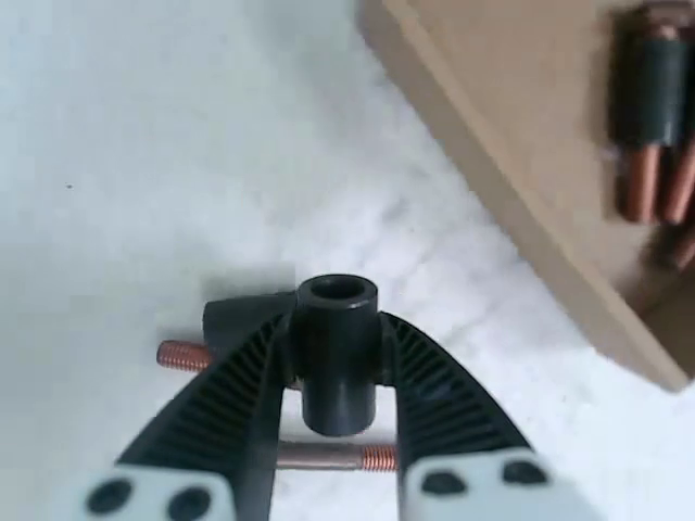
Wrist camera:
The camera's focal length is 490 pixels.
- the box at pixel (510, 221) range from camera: 15.8 cm
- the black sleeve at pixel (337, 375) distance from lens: 11.9 cm
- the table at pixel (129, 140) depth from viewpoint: 15.9 cm
